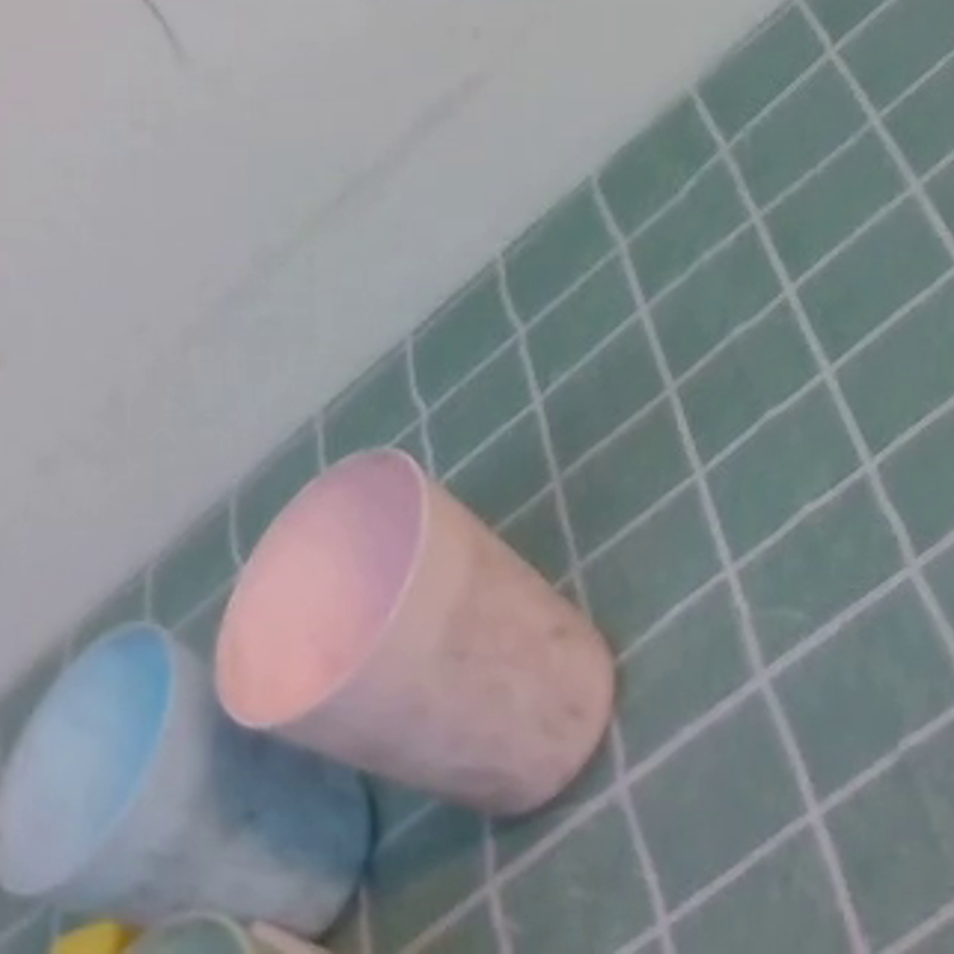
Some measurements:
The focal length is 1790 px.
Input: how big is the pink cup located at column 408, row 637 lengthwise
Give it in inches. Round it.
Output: About 4 inches.
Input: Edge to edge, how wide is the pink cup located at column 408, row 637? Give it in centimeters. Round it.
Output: Probably around 7 centimeters.
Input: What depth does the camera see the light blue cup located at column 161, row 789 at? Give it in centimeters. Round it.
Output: Its depth is about 45 centimeters.
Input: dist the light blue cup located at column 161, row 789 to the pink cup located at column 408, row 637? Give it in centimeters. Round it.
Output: Close to 9 centimeters.
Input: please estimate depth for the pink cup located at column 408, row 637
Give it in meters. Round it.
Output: 0.42 meters from the camera.
